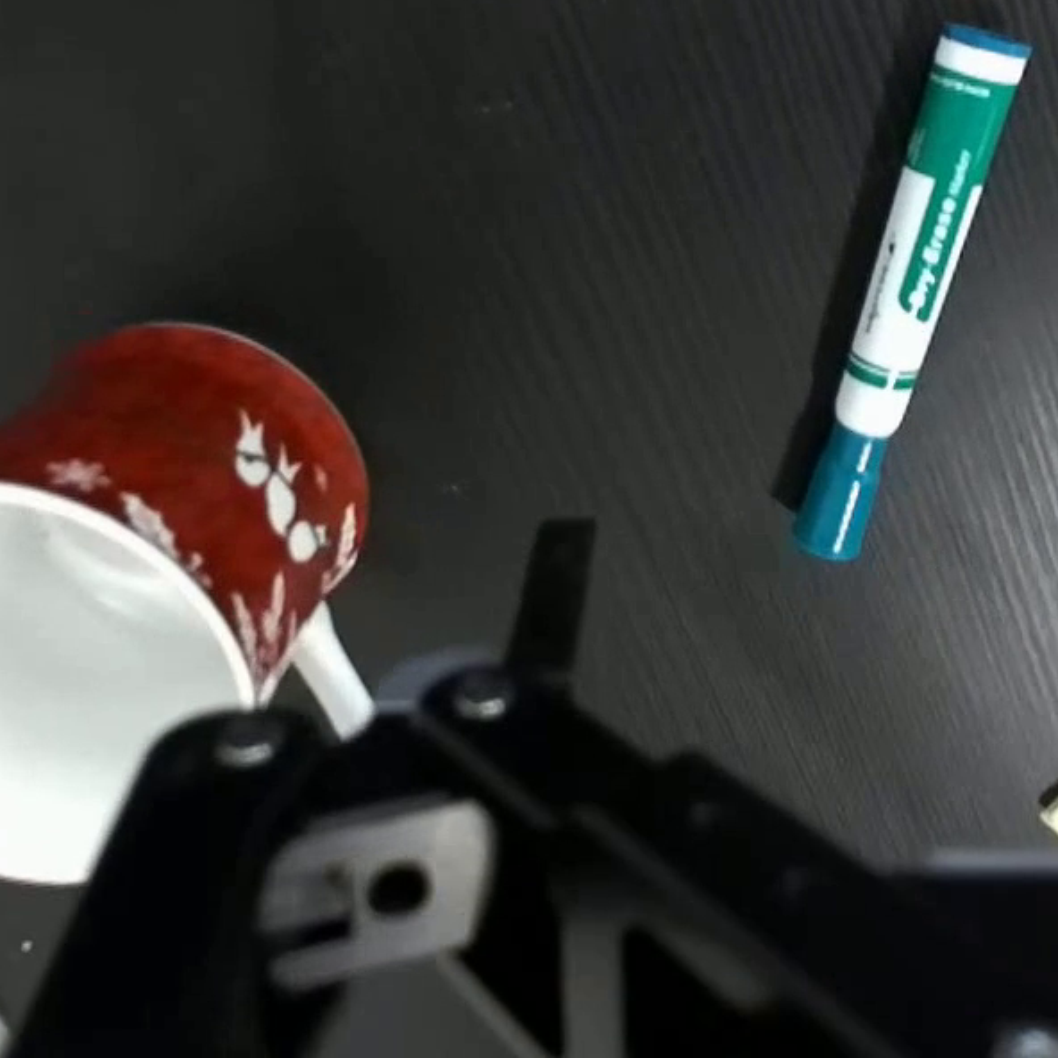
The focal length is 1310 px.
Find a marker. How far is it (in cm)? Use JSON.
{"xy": [974, 59], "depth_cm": 27.4}
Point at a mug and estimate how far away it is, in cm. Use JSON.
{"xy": [61, 599], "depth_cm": 32.0}
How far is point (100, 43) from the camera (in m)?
0.29
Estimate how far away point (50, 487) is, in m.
0.24
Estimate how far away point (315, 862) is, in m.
0.11
